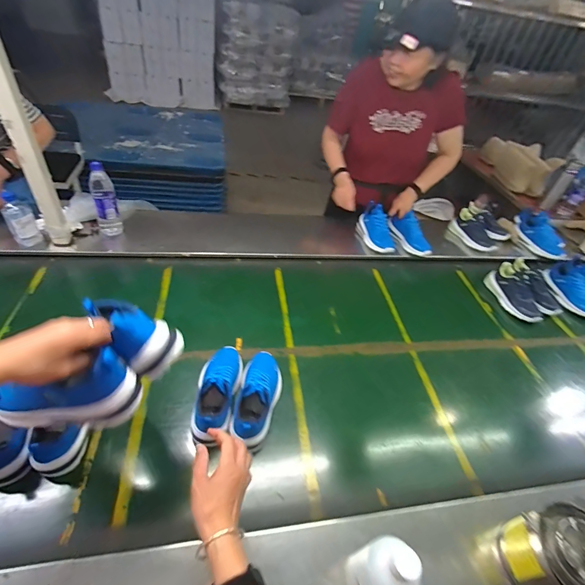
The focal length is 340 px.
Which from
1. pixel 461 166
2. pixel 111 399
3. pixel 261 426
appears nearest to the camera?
pixel 111 399

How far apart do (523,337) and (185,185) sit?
1.996 metres

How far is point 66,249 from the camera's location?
103.8 centimetres

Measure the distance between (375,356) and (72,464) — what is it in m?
0.717

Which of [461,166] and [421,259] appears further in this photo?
[461,166]

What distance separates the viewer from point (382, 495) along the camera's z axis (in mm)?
671

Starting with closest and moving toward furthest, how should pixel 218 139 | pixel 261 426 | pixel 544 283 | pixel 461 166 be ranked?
pixel 261 426, pixel 544 283, pixel 461 166, pixel 218 139

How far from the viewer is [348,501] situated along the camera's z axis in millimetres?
650

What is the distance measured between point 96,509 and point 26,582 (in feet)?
0.467

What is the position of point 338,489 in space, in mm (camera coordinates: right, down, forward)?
(91, 392, 667)

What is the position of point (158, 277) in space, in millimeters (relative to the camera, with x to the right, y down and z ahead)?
(-416, -48, 1046)

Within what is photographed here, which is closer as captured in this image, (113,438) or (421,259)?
(113,438)

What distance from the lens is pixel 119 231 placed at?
112.6cm

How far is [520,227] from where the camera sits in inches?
59.59

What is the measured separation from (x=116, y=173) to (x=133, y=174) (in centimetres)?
9.0

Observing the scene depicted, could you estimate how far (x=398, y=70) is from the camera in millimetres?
1017

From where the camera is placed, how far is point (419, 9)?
908mm

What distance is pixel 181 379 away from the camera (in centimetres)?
79.9

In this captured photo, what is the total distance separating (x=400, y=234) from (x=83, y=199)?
111.4 centimetres

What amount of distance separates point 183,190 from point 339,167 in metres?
1.291

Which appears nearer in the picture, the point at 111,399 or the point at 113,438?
the point at 111,399

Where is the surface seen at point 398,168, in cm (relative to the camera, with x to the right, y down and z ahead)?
(41.1, -48.0, 129.9)

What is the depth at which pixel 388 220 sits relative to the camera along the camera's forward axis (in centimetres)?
128.8
